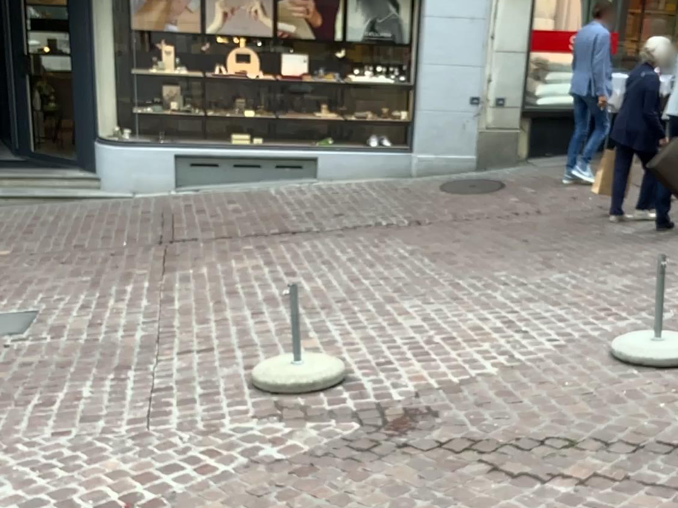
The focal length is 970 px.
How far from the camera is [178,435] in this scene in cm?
413

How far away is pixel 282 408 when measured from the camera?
4402mm

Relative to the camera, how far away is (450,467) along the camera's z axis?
3.65 m

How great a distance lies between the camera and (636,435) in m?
3.87

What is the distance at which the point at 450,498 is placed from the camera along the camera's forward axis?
11.1ft

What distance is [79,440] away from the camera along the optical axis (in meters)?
4.14
